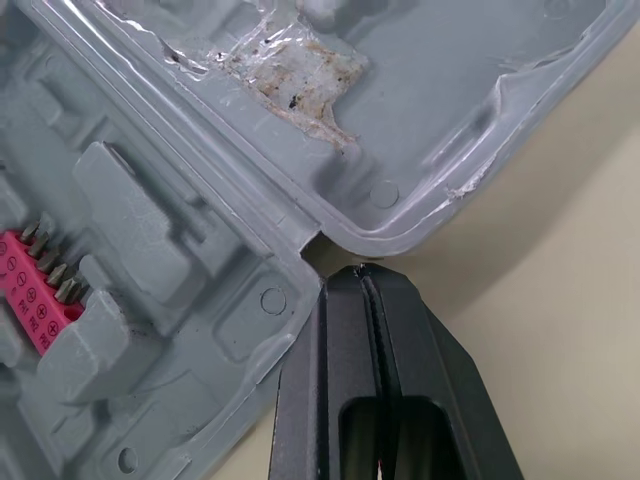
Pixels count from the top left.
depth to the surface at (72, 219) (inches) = 5.3
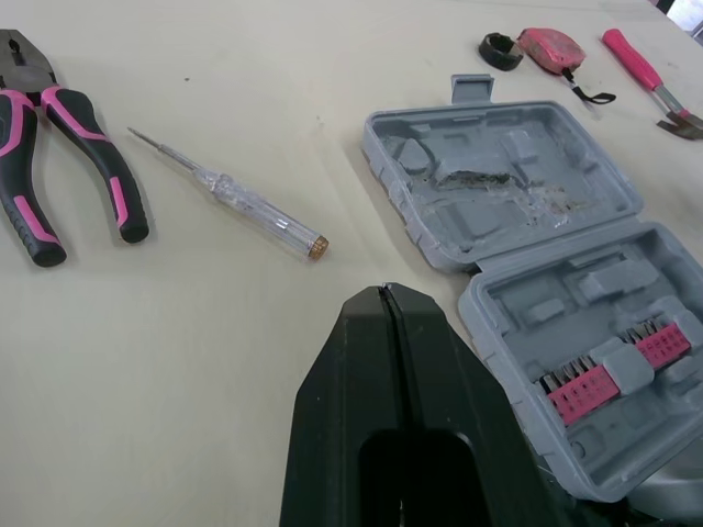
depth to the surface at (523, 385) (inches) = 8.2
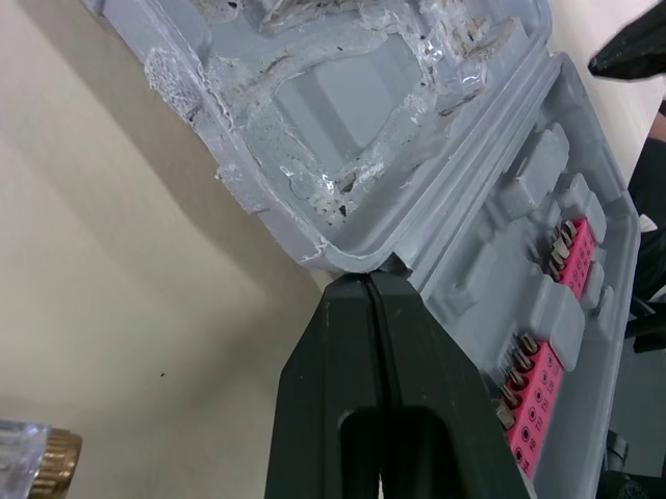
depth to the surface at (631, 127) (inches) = 12.5
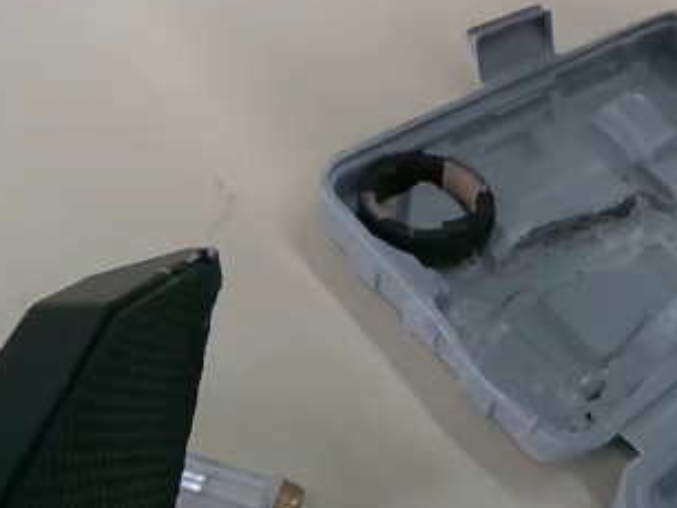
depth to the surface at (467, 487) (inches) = 9.3
